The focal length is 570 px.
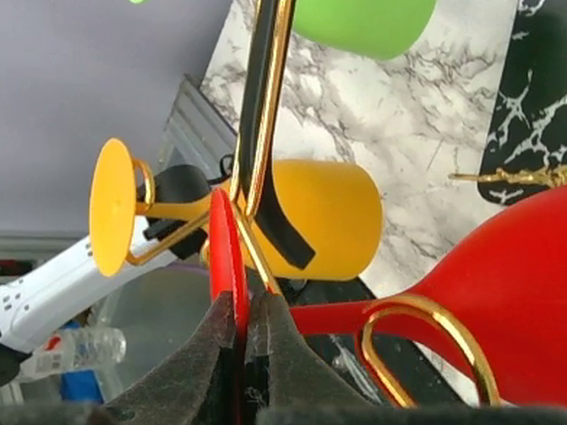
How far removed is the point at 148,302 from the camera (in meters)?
0.896

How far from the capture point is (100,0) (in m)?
0.701

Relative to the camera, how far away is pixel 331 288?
0.565 meters

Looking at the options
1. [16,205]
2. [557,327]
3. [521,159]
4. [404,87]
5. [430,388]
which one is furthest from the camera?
[16,205]

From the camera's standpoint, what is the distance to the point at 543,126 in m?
0.390

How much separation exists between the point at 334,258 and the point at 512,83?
0.185m

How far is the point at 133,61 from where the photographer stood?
0.772 meters

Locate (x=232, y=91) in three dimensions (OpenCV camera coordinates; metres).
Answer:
(-0.066, -0.154, 0.731)

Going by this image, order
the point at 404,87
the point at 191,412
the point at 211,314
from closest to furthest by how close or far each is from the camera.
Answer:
the point at 191,412 < the point at 211,314 < the point at 404,87

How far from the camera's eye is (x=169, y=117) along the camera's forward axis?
0.857 m

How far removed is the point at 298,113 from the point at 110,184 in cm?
34.1

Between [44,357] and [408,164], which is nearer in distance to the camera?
[408,164]

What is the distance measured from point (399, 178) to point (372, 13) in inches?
8.29

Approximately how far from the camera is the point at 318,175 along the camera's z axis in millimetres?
363

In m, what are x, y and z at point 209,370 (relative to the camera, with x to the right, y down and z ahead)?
(-0.012, 0.025, 0.090)

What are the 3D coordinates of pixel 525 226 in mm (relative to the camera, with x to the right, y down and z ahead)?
(66, 4, 155)

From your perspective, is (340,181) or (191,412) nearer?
(191,412)

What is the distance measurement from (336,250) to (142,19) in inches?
20.42

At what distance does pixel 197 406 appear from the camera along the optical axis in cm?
7.4

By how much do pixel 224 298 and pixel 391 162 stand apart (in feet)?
1.329

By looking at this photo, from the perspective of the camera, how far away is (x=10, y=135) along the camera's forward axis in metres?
0.749

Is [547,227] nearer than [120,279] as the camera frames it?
Yes
